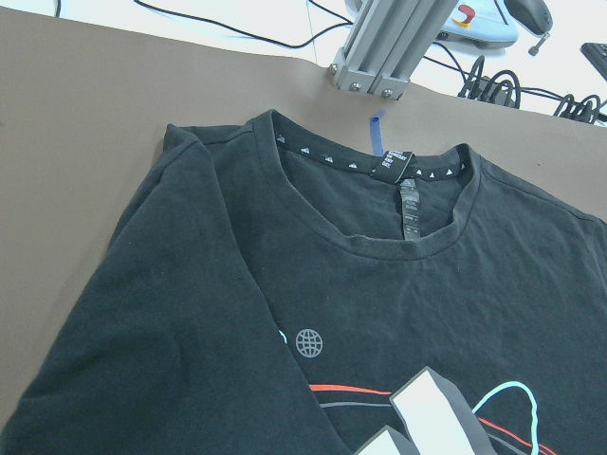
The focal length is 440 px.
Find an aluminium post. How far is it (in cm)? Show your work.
Location: (379, 47)
Endpoints: (356, 18), (421, 58)
Size in pixels = √((421 - 356)² + (58 - 18)²) = 76 px
Physical size ≈ 6.5 cm
Depth = focal length × physical size / size in pixels = 440 × 6.5 / 76 = 37.6 cm
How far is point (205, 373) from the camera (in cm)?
23.7
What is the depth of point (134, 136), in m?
0.313
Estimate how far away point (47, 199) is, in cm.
27.0
